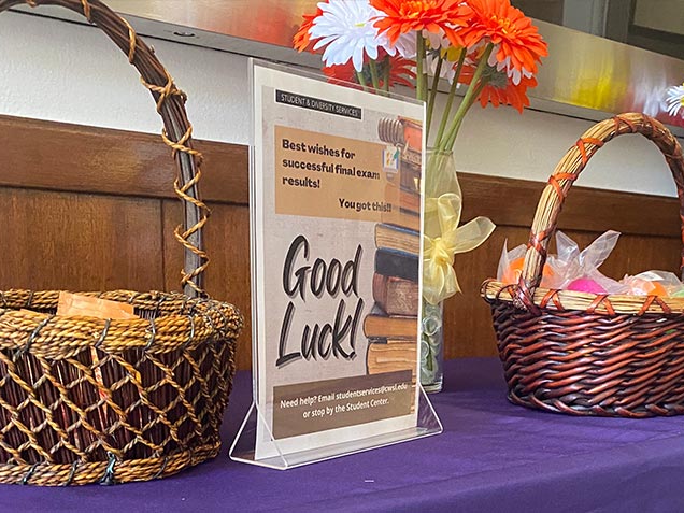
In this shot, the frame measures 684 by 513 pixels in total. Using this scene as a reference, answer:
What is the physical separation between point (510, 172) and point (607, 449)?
0.74 m

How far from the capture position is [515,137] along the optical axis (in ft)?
4.24

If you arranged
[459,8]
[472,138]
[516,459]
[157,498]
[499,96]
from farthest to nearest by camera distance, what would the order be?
1. [472,138]
2. [499,96]
3. [459,8]
4. [516,459]
5. [157,498]

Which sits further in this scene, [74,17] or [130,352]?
[74,17]

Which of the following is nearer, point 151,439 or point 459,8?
point 151,439

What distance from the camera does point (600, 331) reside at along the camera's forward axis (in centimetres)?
70

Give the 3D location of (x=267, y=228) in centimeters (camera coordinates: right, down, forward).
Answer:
(-5, -2, 53)

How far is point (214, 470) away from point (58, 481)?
9 centimetres

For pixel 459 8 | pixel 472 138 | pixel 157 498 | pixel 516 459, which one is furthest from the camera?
pixel 472 138

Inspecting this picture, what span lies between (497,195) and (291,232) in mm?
714

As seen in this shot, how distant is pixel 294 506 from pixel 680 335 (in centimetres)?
41

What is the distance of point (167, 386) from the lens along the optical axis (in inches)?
19.9

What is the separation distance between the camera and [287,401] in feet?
1.80

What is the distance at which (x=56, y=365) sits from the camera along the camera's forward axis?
0.48 metres

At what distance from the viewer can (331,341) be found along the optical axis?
0.58 m

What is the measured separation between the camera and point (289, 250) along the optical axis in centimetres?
55

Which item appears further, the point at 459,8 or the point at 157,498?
the point at 459,8

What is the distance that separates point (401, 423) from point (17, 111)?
53cm

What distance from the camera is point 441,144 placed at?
827 millimetres

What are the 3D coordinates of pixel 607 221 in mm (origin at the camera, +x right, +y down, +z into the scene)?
(450, -60, 1374)

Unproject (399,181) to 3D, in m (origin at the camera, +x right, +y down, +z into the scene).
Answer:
(0.04, -0.06, 0.64)

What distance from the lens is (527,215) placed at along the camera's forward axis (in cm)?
126

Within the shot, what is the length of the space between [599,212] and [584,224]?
0.05m
